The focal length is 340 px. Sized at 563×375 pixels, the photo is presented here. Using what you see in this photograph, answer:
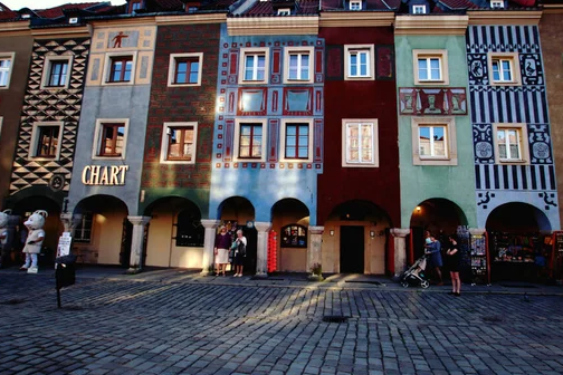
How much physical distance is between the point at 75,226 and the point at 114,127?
4935 millimetres

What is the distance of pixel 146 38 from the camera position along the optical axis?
1719cm

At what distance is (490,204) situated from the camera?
13.7 metres

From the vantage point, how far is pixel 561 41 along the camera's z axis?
1444 cm

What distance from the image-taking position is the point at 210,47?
16.6 meters

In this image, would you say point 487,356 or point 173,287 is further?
point 173,287

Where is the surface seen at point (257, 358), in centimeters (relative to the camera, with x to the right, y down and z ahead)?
(-34, 250, 502)

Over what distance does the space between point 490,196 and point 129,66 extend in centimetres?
1809

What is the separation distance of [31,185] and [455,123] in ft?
65.0

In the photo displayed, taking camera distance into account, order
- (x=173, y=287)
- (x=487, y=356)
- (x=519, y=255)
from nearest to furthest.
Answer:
(x=487, y=356) < (x=173, y=287) < (x=519, y=255)

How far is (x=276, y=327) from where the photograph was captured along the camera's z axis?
6.90 metres

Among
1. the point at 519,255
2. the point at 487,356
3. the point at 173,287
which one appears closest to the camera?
the point at 487,356

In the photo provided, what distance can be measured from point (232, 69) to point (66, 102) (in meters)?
8.55

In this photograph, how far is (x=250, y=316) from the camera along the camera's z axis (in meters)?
8.03

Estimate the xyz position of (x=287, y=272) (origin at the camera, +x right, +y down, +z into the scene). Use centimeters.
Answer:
(33, 420, 1674)

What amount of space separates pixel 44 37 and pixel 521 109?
23.6 metres

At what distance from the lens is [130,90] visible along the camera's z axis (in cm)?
1688

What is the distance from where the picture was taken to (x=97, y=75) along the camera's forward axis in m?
17.4

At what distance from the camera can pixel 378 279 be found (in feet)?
46.6

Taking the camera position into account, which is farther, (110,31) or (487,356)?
(110,31)

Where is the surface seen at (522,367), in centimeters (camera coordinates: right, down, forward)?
(349, 261, 475)

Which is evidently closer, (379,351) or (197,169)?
(379,351)

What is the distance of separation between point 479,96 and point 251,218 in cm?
1215
